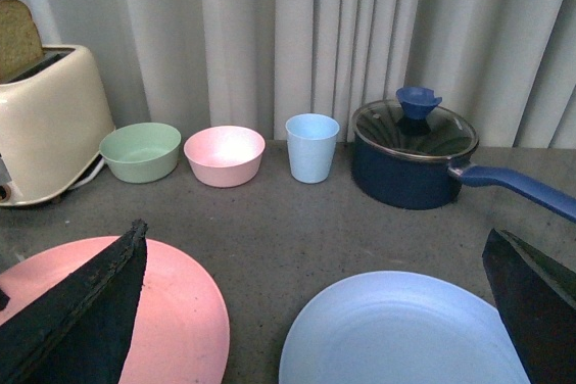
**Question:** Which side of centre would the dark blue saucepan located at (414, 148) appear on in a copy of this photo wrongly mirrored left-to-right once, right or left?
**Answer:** Left

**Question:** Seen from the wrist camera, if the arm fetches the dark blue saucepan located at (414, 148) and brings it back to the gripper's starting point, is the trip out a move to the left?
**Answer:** No

